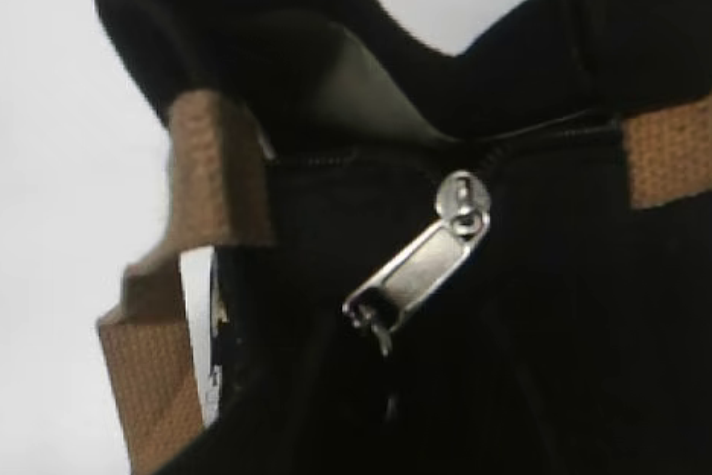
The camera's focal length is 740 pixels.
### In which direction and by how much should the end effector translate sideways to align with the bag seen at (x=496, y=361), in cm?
Right by 1.1 centimetres

